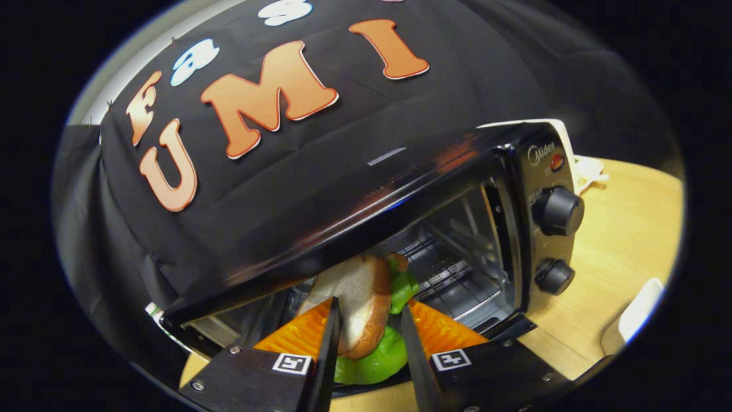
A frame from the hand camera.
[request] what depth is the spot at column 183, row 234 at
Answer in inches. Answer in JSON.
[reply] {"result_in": 20.9}
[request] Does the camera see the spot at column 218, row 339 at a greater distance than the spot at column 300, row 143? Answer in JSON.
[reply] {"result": false}
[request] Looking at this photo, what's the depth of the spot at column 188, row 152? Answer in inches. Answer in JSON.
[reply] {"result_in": 18.4}
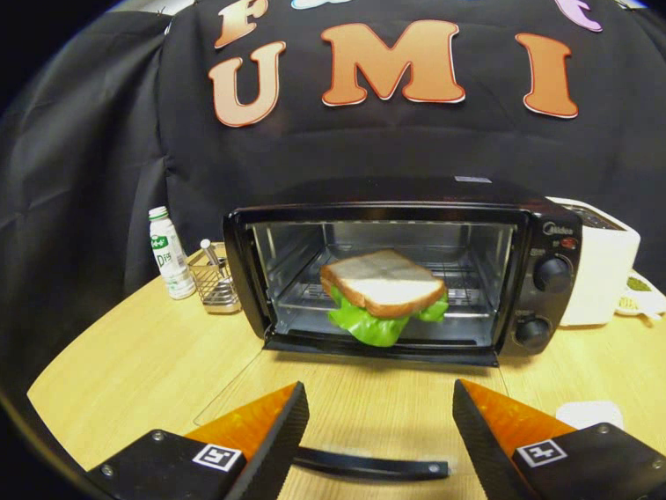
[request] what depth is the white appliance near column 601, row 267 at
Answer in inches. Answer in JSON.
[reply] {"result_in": 8.8}
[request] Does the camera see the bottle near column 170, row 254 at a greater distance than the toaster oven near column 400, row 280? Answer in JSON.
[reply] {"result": true}
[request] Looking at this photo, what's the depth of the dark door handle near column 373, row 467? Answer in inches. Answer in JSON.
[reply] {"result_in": 5.5}
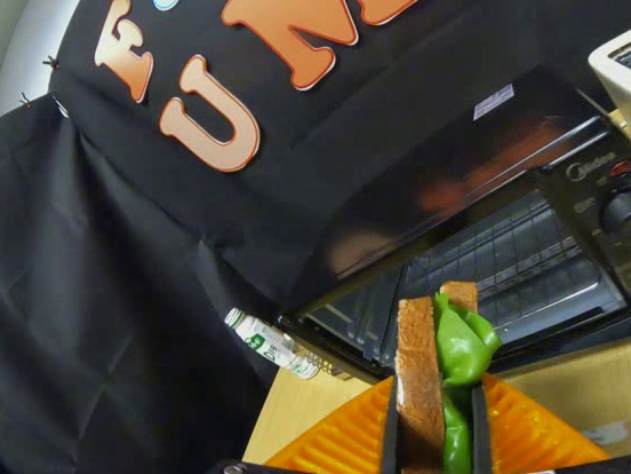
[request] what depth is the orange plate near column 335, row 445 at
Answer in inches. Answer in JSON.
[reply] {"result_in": 3.6}
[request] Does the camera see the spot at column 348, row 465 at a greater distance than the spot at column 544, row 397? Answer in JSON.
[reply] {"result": false}
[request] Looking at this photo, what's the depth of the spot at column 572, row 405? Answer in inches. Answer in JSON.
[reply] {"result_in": 8.5}
